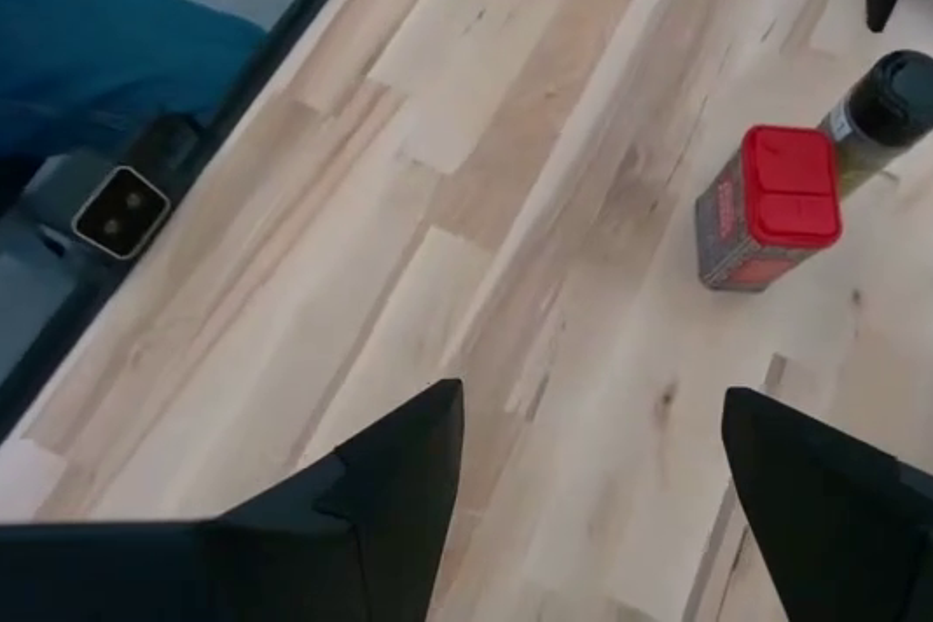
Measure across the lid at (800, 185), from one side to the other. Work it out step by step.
Real size ≈ 4.6 cm
Edges: (746, 190), (835, 183)
Size in pixels = √((835 − 746)² + (190 − 183)²) = 89 px
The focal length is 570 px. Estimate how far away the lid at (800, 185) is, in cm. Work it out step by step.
Depth = focal length × real size / size in pixels = 570 × 4.6 / 89 = 29.5 cm
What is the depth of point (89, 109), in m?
0.533
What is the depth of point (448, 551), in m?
0.299
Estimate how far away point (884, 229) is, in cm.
37.4
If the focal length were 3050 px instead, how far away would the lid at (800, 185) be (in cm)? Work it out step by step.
Depth = focal length × real size / size in pixels = 3050 × 4.6 / 89 = 157.6 cm
